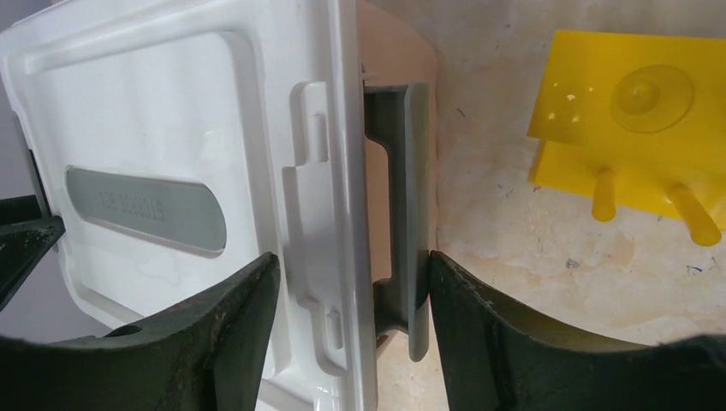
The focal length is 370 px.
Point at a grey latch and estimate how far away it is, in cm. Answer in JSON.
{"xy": [396, 104], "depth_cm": 12.0}
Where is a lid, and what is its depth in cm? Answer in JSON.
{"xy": [185, 100], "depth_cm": 14.8}
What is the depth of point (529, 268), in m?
0.25
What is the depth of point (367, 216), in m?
0.12
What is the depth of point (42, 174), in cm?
26.2
